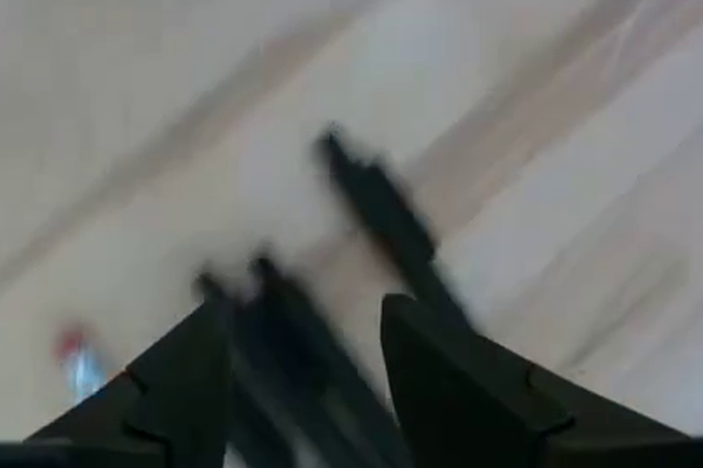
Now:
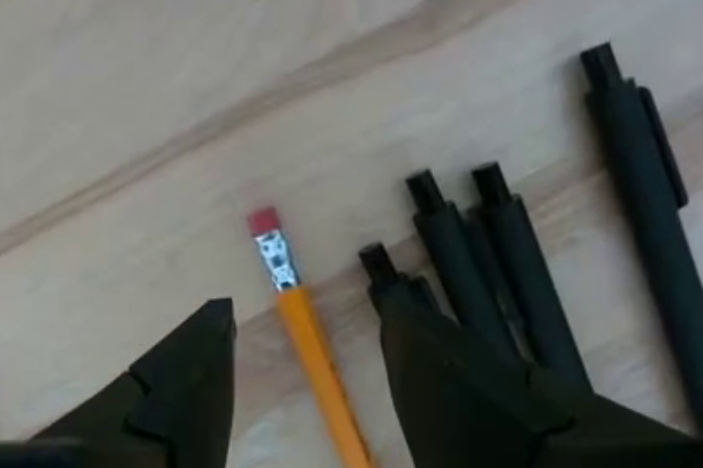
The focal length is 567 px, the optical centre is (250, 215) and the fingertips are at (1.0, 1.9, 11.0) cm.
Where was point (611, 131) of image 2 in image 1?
[359, 197]
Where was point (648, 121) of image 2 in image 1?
[385, 185]
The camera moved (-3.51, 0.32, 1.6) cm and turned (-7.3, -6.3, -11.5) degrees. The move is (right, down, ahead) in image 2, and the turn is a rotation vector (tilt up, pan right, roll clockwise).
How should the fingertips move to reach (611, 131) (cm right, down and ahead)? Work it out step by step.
Same point in image 1: (359, 197)
Lens distortion: small
With the camera's turn undone = (359, 197) rotated by (7.3, 6.3, 11.5) degrees = (435, 152)
Shift in x = 435 - 611 = -176 px
Pixels from centre = 435 - 250 = 185 px
Depth = (focal length * move right - pixels from centre * move ahead) / shift = (567 * (-3.51) - 185 * 1.6) / (-176) = (-1990.17 - 296) / (-176) = -2286.17 / (-176) = 13.0 cm
Right of the camera = (x - centre x) * depth / focal length = (611 - 250) * 13.0 / 567 = 8.3 cm
Down from the camera = (y - centre y) * depth / focal length = (131 - 215) * 13.0 / 567 = -1.9 cm
From the fingertips = (right, down, depth) - fingertips = (8.3, -1.9, 13.0) - (1.0, 1.9, 11.0) = (7.3, -3.8, 2.0) cm
If I closed now, would that point be between the fingertips? no
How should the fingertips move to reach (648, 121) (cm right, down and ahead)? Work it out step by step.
Same point in image 1: (385, 185)
Lens distortion: small
With the camera's turn undone = (385, 185) rotated by (7.3, 6.3, 11.5) degrees = (466, 145)
Shift in x = 466 - 648 = -182 px
Pixels from centre = 466 - 250 = 216 px
Depth = (focal length * move right - pixels from centre * move ahead) / shift = (567 * (-3.51) - 216 * 1.6) / (-182) = (-1990.17 - 345.6) / (-182) = -2335.77 / (-182) = 12.8 cm
Right of the camera: about 9.1 cm
Down from the camera: about -2.2 cm
From the fingertips = (right, down, depth) - fingertips = (9.1, -2.2, 12.8) - (1.0, 1.9, 11.0) = (8.1, -4.1, 1.8) cm
If I closed now, would that point be between the fingertips? no
